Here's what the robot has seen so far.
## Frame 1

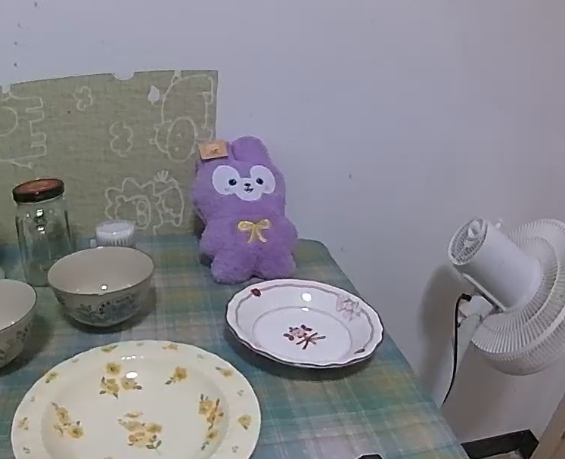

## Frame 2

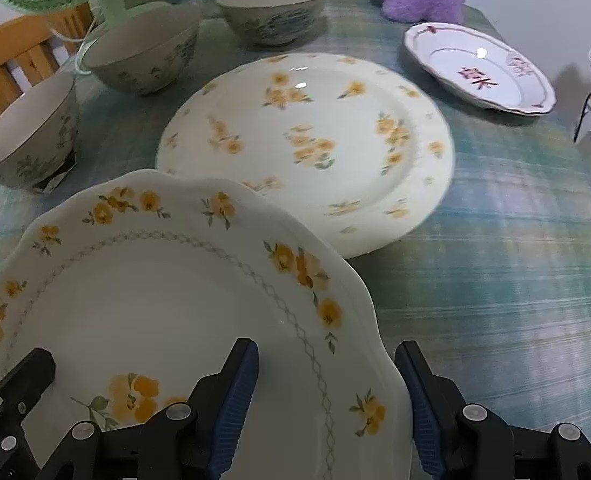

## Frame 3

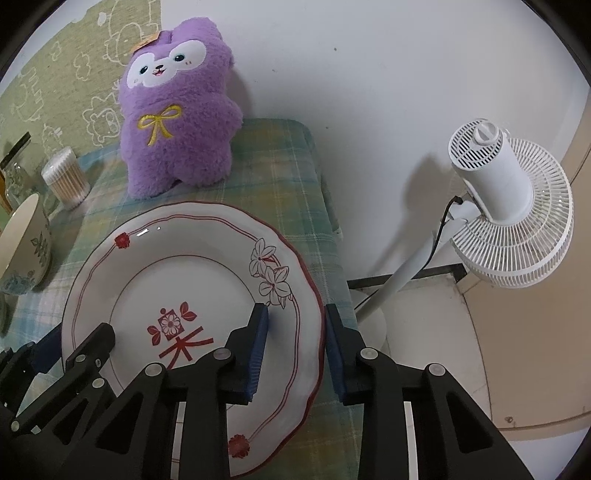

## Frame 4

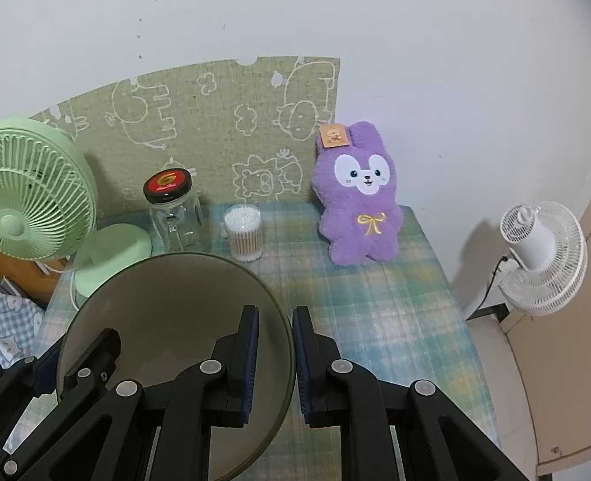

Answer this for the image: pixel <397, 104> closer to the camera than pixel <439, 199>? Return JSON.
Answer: {"answer": true}
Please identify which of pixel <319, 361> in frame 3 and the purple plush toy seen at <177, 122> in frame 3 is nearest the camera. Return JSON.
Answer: {"answer": "pixel <319, 361> in frame 3"}
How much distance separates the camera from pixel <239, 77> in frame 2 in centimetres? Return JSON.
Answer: {"answer_cm": 25.6}
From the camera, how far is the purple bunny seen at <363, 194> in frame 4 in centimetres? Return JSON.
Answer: {"answer_cm": 37.9}
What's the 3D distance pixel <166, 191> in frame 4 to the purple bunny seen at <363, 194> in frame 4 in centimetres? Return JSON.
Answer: {"answer_cm": 27.2}
